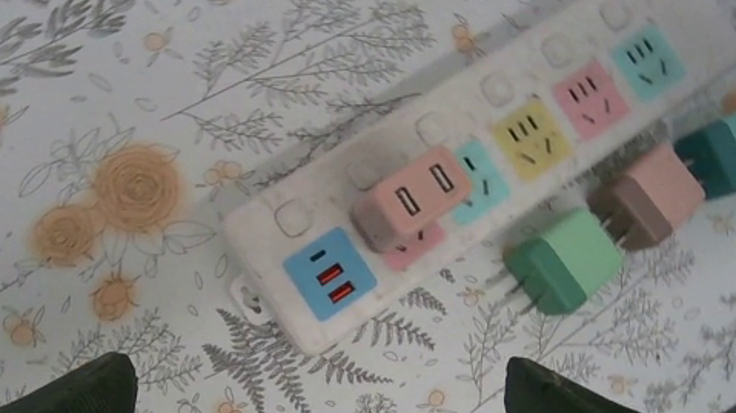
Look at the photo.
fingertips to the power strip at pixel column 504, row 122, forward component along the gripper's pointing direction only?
approx. 181 millimetres
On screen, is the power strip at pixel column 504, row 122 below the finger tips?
no
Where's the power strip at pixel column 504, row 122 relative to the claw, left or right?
right
